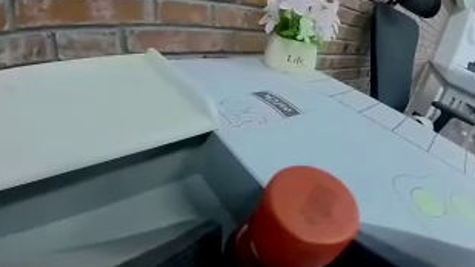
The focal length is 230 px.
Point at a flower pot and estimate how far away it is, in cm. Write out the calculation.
Position in the image: (286, 56)
Endpoints: (267, 50), (316, 63)
Size in the image = sqrt((316 - 267)**2 + (63 - 50)**2) = 51 px
Real size ~ 11.9 cm
Distance = focal length * real size / size in the image = 230 * 11.9 / 51 = 53.7 cm
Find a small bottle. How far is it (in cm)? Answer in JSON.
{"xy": [303, 221], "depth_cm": 7.6}
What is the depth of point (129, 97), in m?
0.157
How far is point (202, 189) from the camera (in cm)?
17.3
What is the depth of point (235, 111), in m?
0.327
